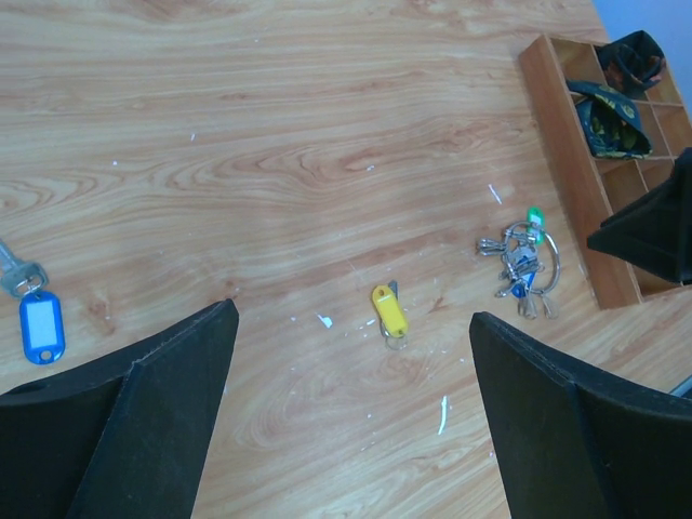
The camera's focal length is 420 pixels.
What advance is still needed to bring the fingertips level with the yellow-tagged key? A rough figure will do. 14cm.
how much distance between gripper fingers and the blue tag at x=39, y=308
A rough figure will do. 24cm from the fingertips.
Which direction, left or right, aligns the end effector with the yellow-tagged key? Looks like right.
